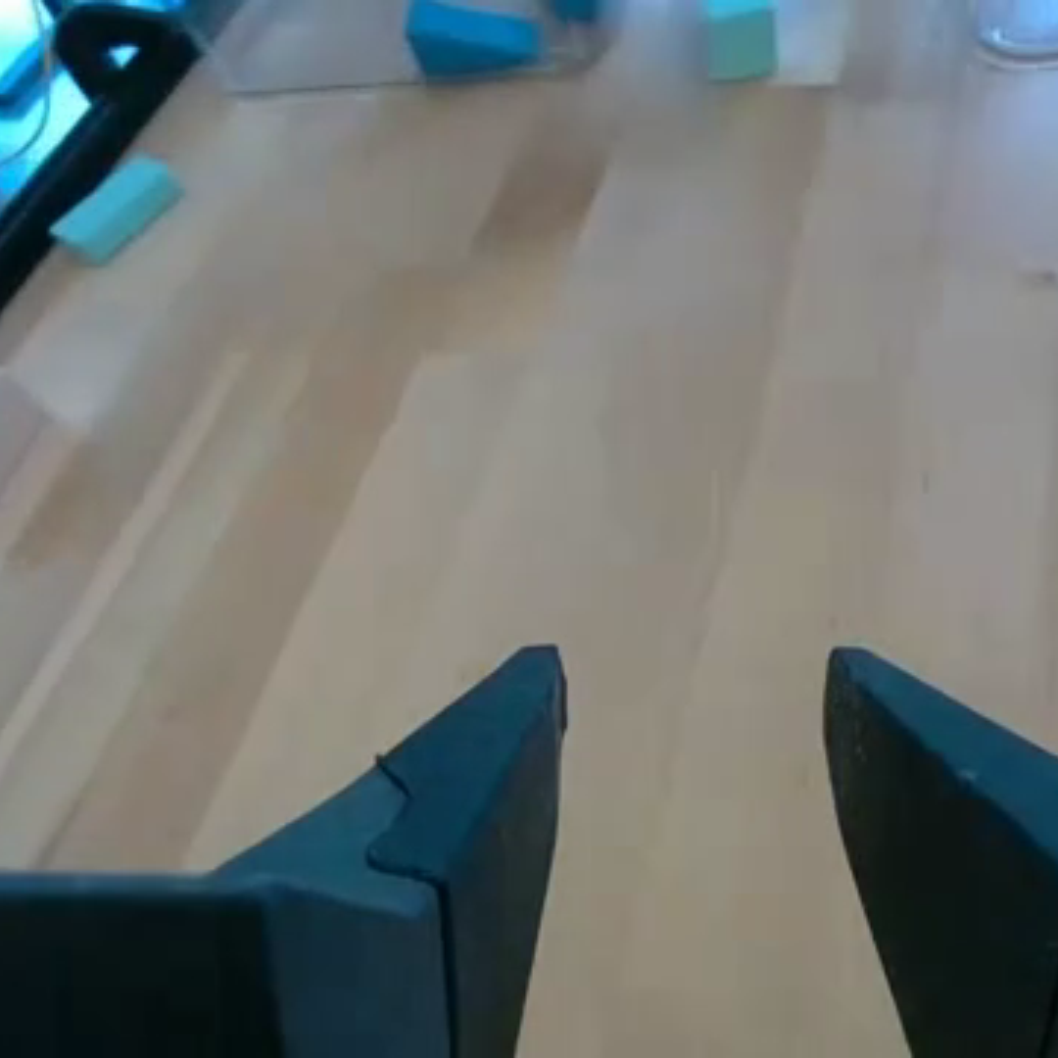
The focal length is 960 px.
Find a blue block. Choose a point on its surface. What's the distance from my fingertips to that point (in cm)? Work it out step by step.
Where the fingertips would meet: pixel (686, 706), depth ~ 11.0 cm
Blue block: pixel (468, 42), depth ~ 47.5 cm
Ahead = object depth - fingertip depth = 47.5 - 11.0 = 36.5 cm
Right of the fingertips ~ -7.5 cm
Down from the fingertips ~ -26.9 cm
Total distance = sqrt(ahead**2 + right**2 + down**2) = sqrt(36.5**2 + (-7.5)**2 + (-26.9)**2) = 46.0 cm
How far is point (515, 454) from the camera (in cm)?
35.1
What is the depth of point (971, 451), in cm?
31.1
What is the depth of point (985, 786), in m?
0.072
